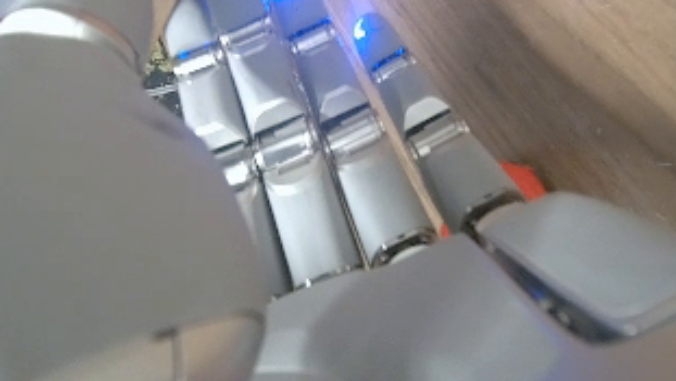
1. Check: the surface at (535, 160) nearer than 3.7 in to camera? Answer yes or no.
no
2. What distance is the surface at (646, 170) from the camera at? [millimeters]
171 mm
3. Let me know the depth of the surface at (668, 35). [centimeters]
15.5 cm
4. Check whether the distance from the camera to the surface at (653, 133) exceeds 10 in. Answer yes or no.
no
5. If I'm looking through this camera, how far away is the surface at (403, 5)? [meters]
0.252 m
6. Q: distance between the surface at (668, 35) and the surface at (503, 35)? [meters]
0.063 m
